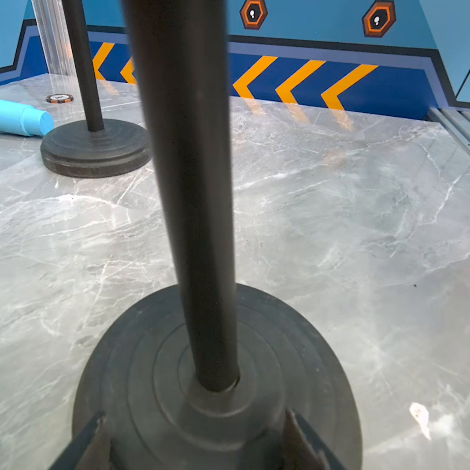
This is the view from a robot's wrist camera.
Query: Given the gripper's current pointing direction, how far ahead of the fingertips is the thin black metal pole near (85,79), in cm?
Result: 25.2
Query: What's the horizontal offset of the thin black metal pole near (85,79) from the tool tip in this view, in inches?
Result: left 4.1
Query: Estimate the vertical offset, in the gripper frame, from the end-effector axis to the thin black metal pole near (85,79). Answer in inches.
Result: up 4.0
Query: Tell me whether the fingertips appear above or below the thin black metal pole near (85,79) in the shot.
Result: below
